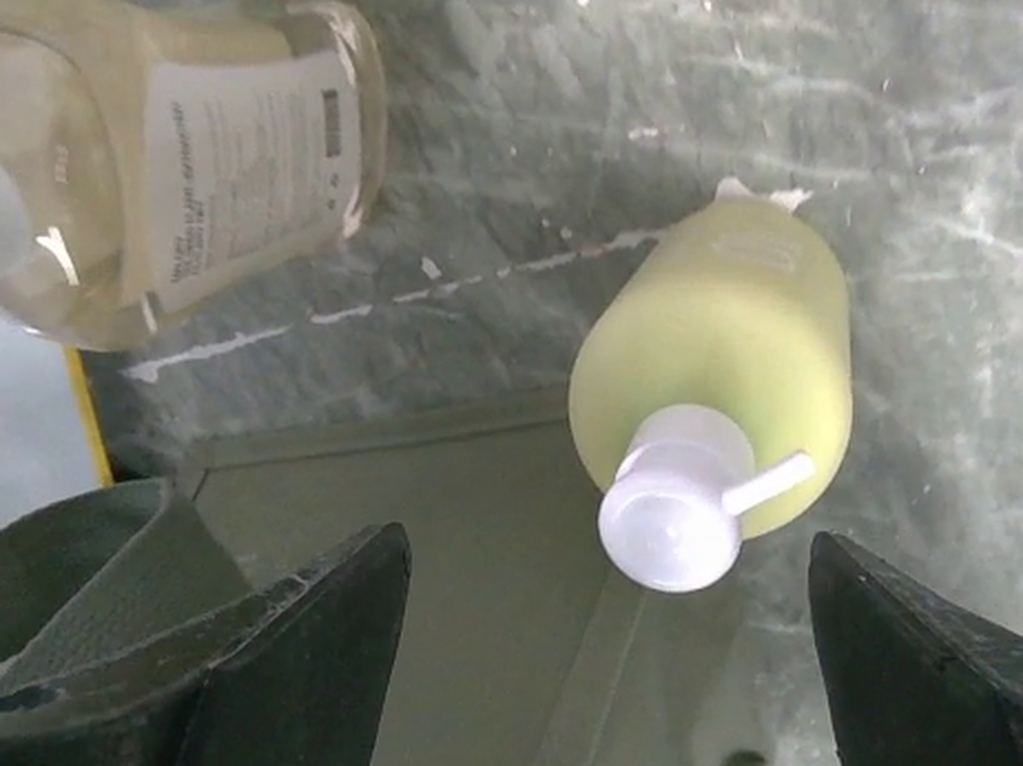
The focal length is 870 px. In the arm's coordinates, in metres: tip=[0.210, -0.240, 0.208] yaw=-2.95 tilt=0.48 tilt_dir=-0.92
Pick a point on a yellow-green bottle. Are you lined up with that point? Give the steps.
Yellow-green bottle: pixel (711, 379)
Where the gripper would land: (667, 439)
Error right in the picture ≈ 0.004 m
Error up in the picture ≈ 0.002 m
Picture right, in the arm's axes = (cos(yaw), sin(yaw)) = (cos(-2.95), sin(-2.95)) = (-0.982, -0.190)
Picture up, in the arm's axes = (-sin(yaw), cos(yaw)) = (0.190, -0.982)
Move = error right × picture right + error up × picture up = 0.004 × (-0.982, -0.190) + 0.002 × (0.190, -0.982) = (-0.004, -0.003) m
Target = tip + move = (0.210, -0.240) + (-0.004, -0.003) = (0.206, -0.243) m
Distance to move = √((-0.004)² + (-0.003)²) = 0.005 m
Lined up (within 0.02 m)? 0.005 < 0.02, so yes
